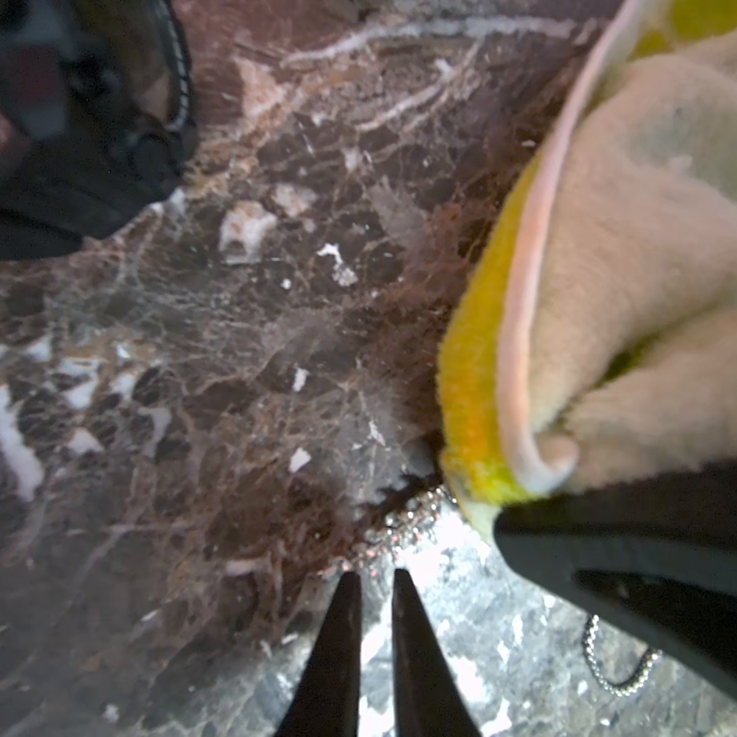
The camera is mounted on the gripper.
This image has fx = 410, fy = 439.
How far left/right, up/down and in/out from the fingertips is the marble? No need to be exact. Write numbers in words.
Left by seven centimetres, up by two centimetres and forward by two centimetres.

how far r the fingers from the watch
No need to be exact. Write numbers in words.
Eleven centimetres.

